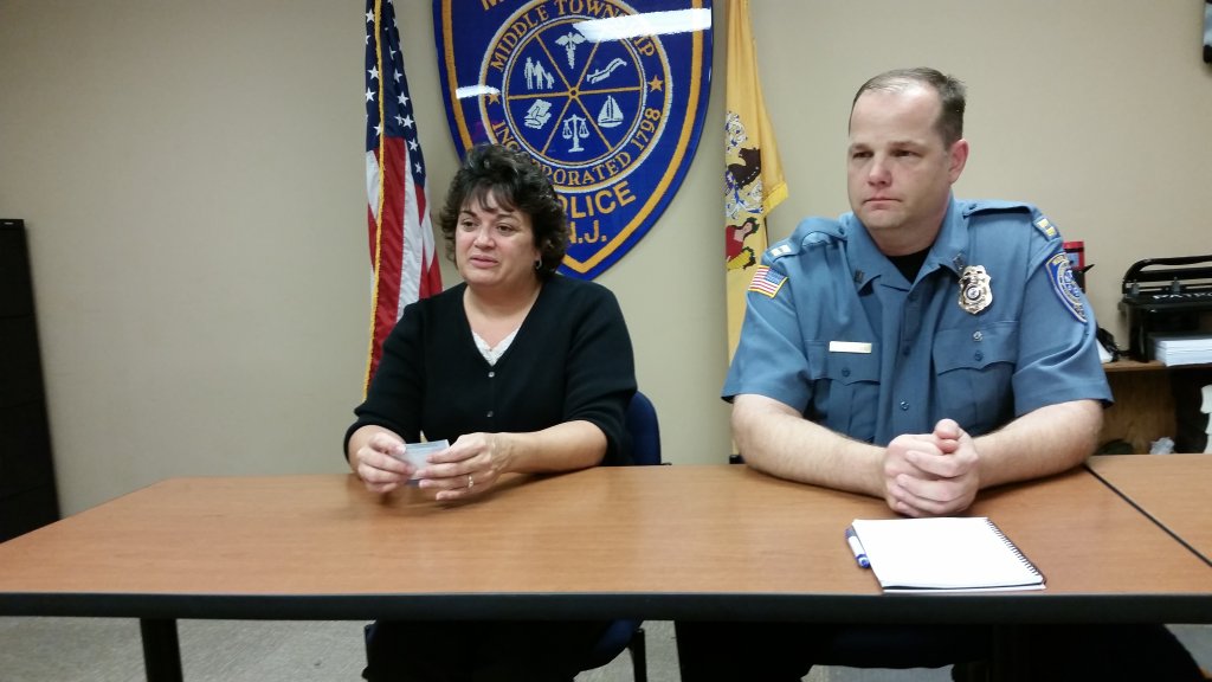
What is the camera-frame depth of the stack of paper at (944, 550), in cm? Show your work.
Opposite edges: (854, 558), (1023, 553)
Actual size parallel to the image plane ≈ 20.1 cm
Size in pixels = √((1023 − 854)² + (558 − 553)²) = 169 px
Focal length ≈ 810 px
Distance from the camera = focal length × actual size / size in pixels = 810 × 20.1 / 169 = 96.3 cm
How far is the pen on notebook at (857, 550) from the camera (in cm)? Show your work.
Opposite edges: (848, 528), (867, 569)
Actual size parallel to the image plane ≈ 5.5 cm
Size in pixels = √((867 − 848)² + (569 − 528)²) = 45 px
Distance from the camera = focal length × actual size / size in pixels = 810 × 5.5 / 45 = 99.0 cm
